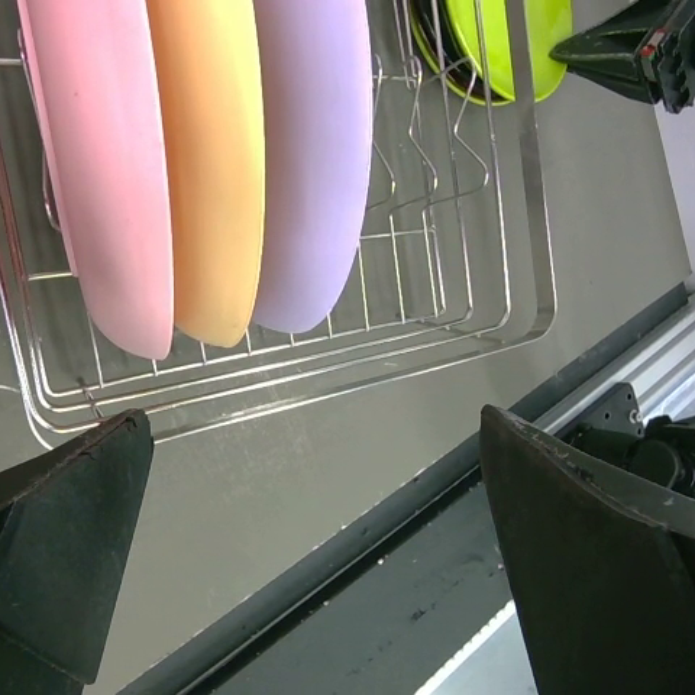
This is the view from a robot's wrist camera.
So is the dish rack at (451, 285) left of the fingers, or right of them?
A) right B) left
A
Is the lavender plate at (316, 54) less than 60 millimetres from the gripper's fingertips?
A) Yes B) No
B
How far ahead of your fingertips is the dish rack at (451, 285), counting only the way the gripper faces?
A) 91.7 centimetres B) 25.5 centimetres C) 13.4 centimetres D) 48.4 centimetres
B
